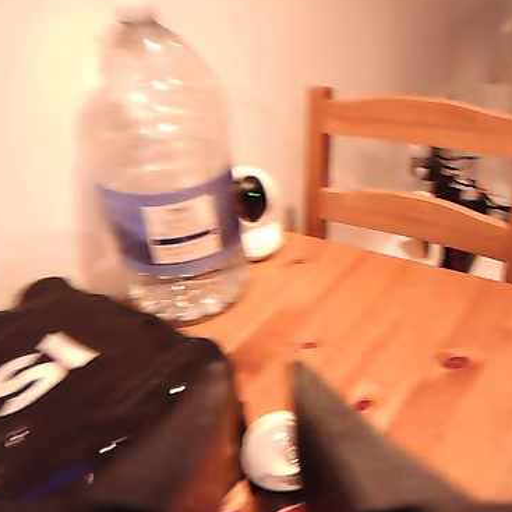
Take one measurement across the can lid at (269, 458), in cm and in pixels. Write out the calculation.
Real size ≈ 5.2 cm
Opposite edges: (265, 416), (273, 491)
Apparent size = √((273 − 265)² + (491 − 416)²) = 75 px
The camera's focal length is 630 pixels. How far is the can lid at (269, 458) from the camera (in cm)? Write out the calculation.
Depth = focal length × real size ÷ apparent size = 630 × 5.2 ÷ 75 = 43.7 cm
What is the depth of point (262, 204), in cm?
80.5
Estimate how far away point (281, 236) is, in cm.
84.7
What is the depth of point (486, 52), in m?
1.63
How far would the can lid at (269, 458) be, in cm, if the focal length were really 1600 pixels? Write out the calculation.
Depth = focal length × real size ÷ apparent size = 1600 × 5.2 ÷ 75 = 110.9 cm
